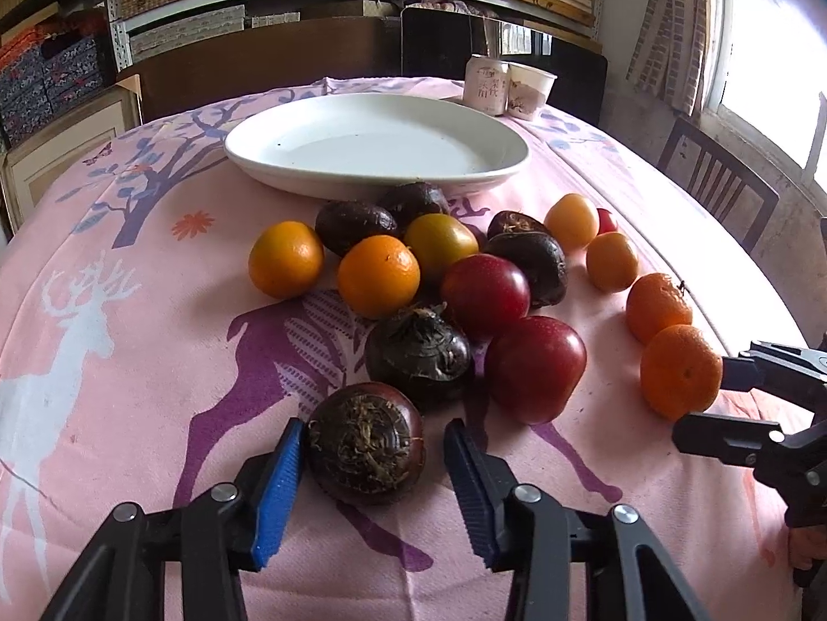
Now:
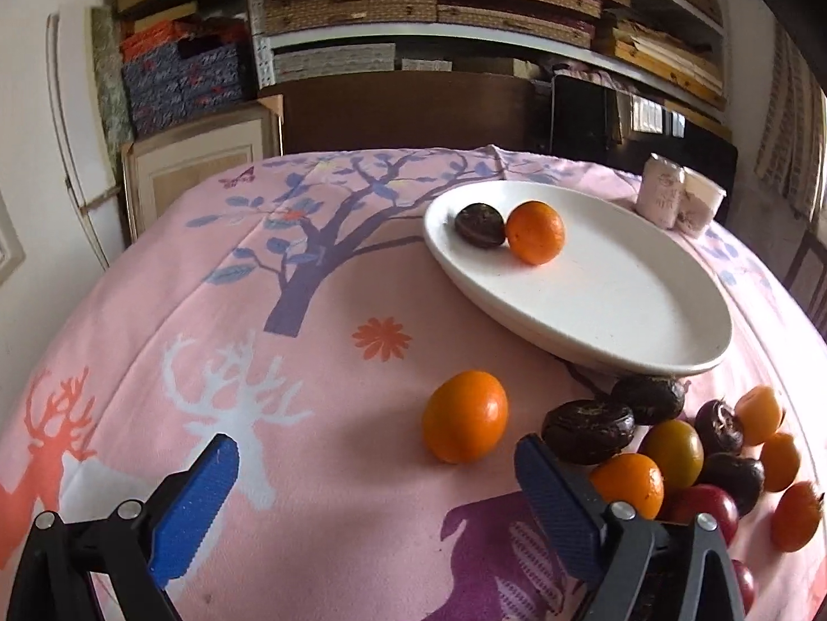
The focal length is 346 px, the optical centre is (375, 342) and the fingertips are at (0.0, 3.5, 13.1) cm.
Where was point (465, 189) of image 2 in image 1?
[271, 109]
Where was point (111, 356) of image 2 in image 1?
[6, 306]
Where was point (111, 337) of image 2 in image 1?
[5, 295]
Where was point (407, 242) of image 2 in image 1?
[223, 160]
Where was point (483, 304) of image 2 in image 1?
[258, 174]
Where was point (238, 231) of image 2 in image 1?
[96, 192]
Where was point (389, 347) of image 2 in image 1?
[196, 228]
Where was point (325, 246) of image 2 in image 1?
[161, 181]
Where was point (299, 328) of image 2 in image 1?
[136, 238]
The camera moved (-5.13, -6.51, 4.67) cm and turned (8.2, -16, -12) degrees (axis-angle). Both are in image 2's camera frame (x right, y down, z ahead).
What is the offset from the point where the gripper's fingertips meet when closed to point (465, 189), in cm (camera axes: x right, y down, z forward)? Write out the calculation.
In image 1: (271, 109)
Lens distortion: too large to triangulate
Estimated depth ≈ 27.8 cm
Right of the camera ≈ 8.0 cm
Down from the camera ≈ -13.6 cm
Offset = (right, down, depth) - fingertips = (8.0, -13.6, 27.8) - (0.0, 3.5, 13.1) = (8.0, -17.1, 14.7) cm
Would closing now pinch that exact spot? no
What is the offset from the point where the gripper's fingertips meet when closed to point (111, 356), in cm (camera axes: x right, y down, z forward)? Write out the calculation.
In image 1: (6, 306)
Lens distortion: too large to triangulate
Estimated depth ≈ 18.6 cm
Right of the camera ≈ -18.1 cm
Down from the camera ≈ 0.9 cm
Offset = (right, down, depth) - fingertips = (-18.1, 0.9, 18.6) - (0.0, 3.5, 13.1) = (-18.1, -2.6, 5.5) cm
Would closing now pinch that exact spot? no
